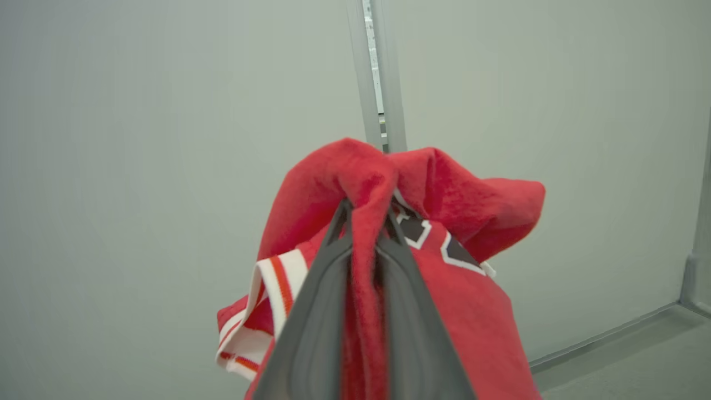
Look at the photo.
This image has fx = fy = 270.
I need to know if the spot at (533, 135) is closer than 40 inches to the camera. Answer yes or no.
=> yes
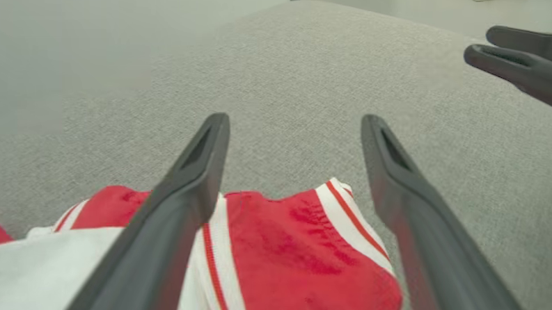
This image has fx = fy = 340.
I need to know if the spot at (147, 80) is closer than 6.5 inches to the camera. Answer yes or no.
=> no
